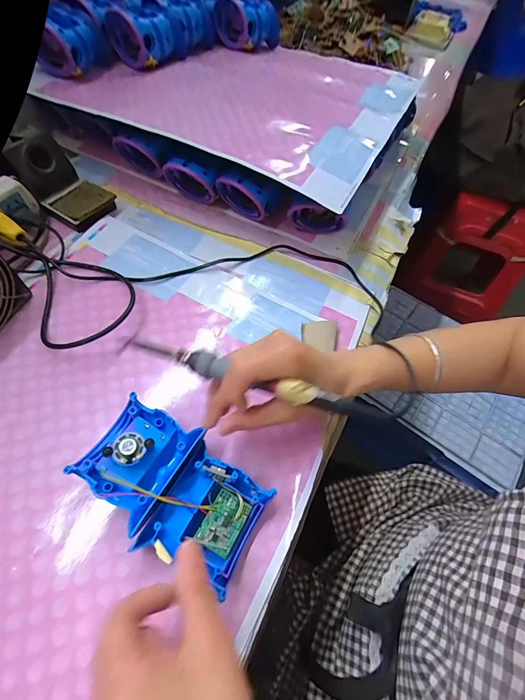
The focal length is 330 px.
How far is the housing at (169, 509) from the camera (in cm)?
27.2
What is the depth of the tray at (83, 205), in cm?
45.8
